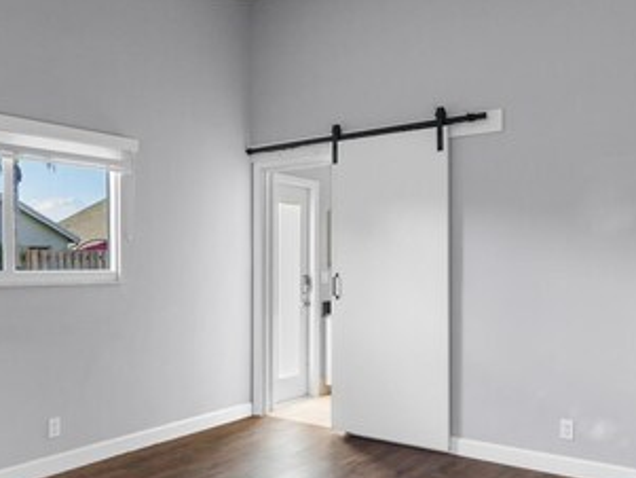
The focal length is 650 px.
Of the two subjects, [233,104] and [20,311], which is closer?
[20,311]

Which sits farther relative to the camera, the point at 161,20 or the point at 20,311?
the point at 161,20

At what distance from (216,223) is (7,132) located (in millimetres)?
1779

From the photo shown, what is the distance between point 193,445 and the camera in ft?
14.8

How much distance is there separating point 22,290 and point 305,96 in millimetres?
2558

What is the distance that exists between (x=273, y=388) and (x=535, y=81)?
3223mm

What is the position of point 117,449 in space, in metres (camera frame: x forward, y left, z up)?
(4.25, 1.36, -1.42)

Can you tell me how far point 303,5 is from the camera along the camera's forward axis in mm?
5169

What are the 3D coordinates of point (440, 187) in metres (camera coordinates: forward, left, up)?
(4.39, -0.81, 0.34)

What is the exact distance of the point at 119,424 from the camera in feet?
14.1

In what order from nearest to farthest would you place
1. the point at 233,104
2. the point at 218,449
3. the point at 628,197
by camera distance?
1. the point at 628,197
2. the point at 218,449
3. the point at 233,104

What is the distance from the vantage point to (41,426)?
383 cm

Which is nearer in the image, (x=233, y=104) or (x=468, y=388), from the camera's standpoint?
(x=468, y=388)

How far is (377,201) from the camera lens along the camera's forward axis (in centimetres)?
468

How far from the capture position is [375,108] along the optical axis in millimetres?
4776

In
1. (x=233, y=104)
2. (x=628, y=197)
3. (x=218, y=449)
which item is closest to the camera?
(x=628, y=197)

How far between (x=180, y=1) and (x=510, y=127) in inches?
100

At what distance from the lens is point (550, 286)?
3.98 m

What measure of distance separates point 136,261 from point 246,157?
4.64 feet

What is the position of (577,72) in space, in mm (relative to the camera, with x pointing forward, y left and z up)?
(3945, -1528, 970)

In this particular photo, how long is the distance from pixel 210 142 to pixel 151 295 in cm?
130

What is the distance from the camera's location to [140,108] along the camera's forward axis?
454cm

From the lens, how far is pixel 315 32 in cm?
508
